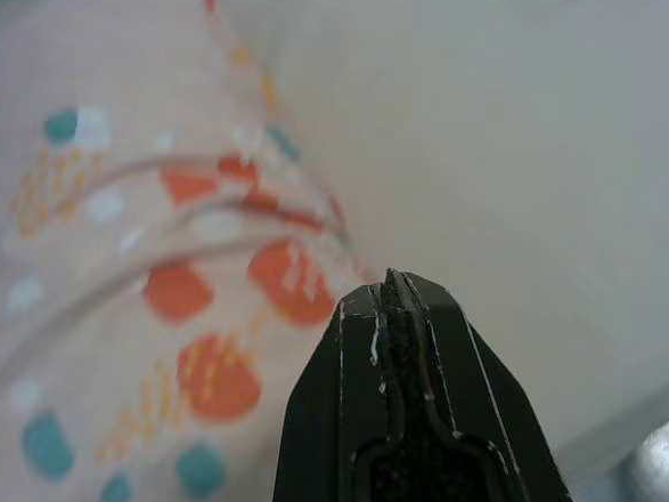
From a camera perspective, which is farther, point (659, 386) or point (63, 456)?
point (659, 386)

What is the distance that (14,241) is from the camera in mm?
169

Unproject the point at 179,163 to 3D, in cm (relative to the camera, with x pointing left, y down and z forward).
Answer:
(6.1, -3.4, 17.6)

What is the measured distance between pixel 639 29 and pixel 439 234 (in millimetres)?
169

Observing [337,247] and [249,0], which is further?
[249,0]

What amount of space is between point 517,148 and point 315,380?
219 mm

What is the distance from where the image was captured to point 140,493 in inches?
5.23

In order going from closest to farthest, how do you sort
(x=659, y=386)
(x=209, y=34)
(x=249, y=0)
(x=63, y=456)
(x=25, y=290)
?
1. (x=63, y=456)
2. (x=25, y=290)
3. (x=659, y=386)
4. (x=209, y=34)
5. (x=249, y=0)

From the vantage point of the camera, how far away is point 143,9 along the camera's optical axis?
0.774 ft

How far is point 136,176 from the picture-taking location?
0.564 feet

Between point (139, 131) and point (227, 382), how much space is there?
0.11 meters

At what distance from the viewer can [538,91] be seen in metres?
0.26

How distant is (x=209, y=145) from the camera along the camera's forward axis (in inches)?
7.27

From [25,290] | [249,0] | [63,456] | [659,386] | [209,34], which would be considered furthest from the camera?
[249,0]

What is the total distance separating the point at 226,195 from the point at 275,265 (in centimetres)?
3.4

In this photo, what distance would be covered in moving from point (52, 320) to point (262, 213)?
8.1 centimetres

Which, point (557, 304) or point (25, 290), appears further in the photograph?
point (557, 304)

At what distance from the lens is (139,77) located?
202 millimetres

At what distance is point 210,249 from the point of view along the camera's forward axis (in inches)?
6.36

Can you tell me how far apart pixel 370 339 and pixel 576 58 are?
0.26 m

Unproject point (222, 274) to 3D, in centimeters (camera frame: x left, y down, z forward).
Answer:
(3.9, 0.8, 15.9)

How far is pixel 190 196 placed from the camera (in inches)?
6.66

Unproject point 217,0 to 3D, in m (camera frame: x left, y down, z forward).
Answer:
(0.070, -0.150, 0.267)
